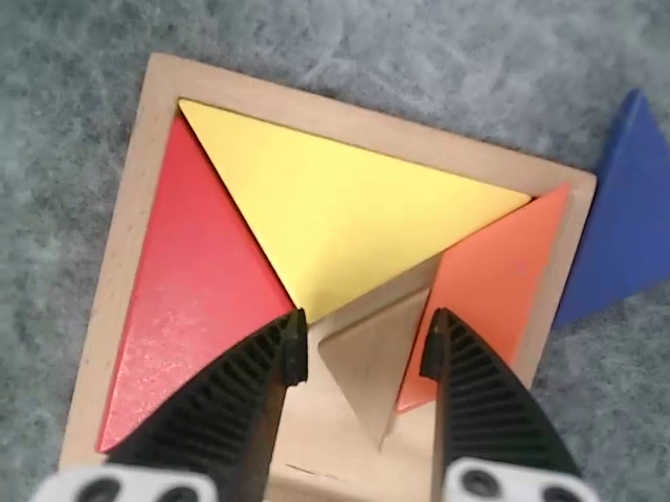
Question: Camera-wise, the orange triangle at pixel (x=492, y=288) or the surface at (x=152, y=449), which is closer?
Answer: The surface at (x=152, y=449)

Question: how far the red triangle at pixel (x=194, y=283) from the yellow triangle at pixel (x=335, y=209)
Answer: Roughly 1.8 inches

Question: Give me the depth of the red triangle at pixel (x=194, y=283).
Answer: Roughly 5.2 inches

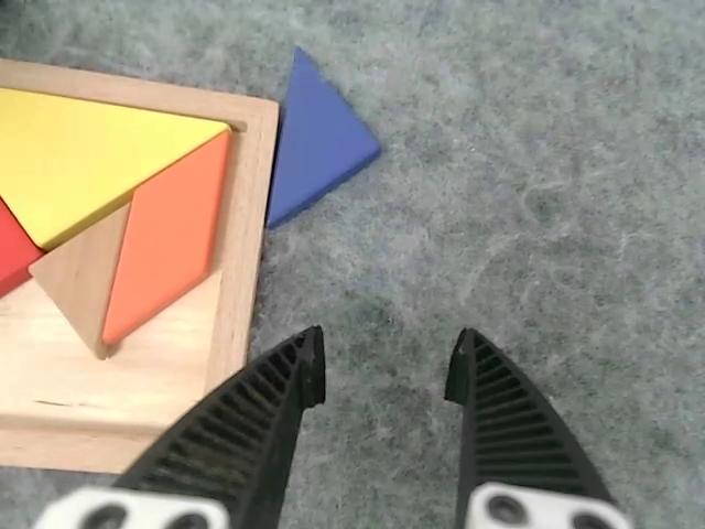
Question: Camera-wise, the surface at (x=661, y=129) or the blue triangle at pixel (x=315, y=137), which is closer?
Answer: The blue triangle at pixel (x=315, y=137)

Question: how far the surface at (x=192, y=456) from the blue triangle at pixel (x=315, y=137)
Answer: Roughly 4.5 inches

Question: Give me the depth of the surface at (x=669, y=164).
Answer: Roughly 7.6 inches

